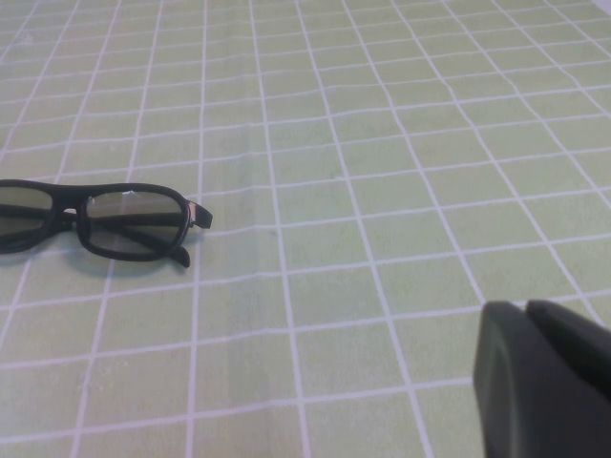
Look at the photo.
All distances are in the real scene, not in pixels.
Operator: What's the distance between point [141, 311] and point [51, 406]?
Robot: ~64 mm.
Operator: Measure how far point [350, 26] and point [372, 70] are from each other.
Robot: ~96 mm.
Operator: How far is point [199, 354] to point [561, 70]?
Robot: ~376 mm.
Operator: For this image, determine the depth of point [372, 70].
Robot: ~498 mm.
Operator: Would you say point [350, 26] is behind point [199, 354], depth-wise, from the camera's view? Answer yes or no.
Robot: Yes.
